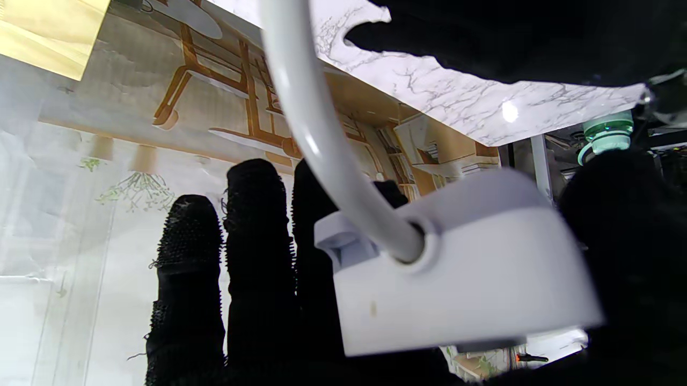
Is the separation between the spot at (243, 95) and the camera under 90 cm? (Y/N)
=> Y
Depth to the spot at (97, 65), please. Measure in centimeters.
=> around 47.3 cm
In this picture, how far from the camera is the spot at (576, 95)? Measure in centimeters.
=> around 58.1 cm
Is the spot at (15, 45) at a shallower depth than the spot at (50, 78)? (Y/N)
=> Y
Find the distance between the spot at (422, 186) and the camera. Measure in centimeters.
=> around 102.5 cm
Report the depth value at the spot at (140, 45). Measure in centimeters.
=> around 52.9 cm
